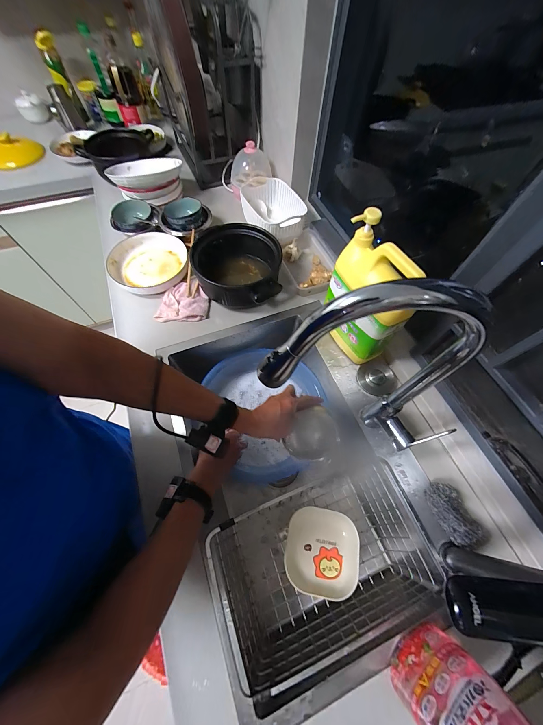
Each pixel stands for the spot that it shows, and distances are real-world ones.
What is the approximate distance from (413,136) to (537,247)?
33.44 inches

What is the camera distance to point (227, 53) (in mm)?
708

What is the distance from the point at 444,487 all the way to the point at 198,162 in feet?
3.937

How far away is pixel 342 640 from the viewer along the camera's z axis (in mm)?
415

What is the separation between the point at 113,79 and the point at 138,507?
1491 millimetres

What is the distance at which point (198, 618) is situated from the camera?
0.410 meters

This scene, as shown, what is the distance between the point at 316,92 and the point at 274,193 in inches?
10.54

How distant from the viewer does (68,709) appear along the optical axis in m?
0.207

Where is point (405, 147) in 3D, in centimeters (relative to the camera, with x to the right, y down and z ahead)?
(47.5, -76.0, 90.9)

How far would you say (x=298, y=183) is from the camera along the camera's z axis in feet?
2.700

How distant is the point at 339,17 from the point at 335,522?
3.409 ft

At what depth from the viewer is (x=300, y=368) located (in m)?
0.691

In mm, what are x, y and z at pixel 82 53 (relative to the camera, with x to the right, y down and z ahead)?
(-824, -1346, 1121)

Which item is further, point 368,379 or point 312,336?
point 368,379

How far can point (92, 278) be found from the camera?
4.030 feet

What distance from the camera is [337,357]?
0.632 meters

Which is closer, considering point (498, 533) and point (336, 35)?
point (498, 533)

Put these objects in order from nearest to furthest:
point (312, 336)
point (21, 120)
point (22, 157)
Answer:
point (312, 336) < point (22, 157) < point (21, 120)

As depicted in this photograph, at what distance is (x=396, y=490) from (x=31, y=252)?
1.593m

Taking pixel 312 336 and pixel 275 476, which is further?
pixel 275 476

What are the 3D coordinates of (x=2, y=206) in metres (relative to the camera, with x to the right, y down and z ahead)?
(-1.032, -0.599, 0.985)

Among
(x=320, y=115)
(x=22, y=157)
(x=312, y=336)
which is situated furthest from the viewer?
(x=22, y=157)

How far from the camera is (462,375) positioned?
0.504m
